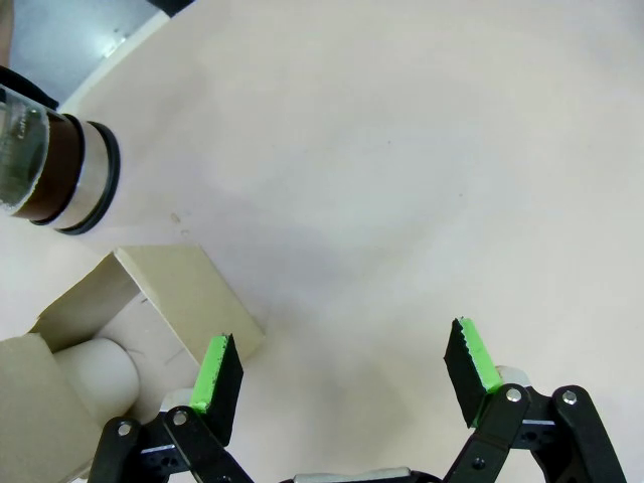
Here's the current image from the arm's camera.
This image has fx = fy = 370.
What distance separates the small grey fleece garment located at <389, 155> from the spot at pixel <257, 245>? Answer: I don't see any small grey fleece garment in this image.
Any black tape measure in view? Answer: Nope.
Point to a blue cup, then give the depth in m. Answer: This image doesn't seem to have a blue cup in it.
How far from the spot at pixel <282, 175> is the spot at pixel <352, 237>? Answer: ~0.065 metres.
